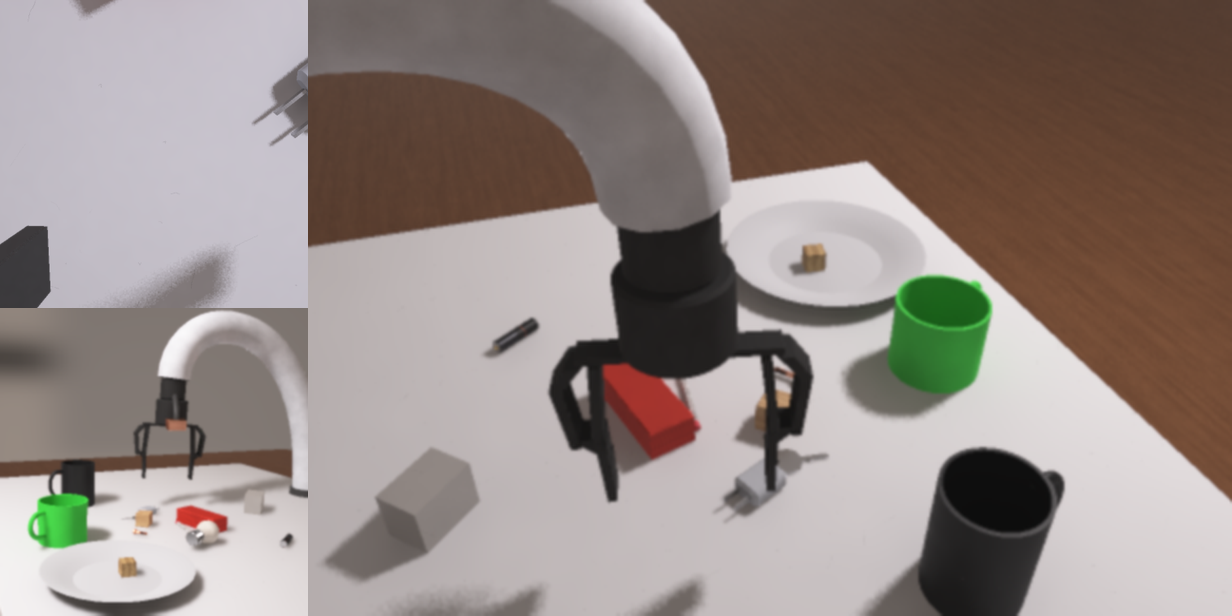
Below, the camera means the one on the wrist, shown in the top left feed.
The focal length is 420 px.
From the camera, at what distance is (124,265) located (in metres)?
0.210

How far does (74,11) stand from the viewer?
7.48 inches

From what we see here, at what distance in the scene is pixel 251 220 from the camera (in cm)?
19.7

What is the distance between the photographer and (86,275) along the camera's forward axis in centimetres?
21.4

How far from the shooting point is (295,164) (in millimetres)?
189

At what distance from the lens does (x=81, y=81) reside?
7.70 inches

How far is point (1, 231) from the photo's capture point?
0.706ft

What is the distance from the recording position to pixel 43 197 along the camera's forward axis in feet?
0.685

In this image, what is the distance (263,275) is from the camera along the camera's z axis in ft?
0.661
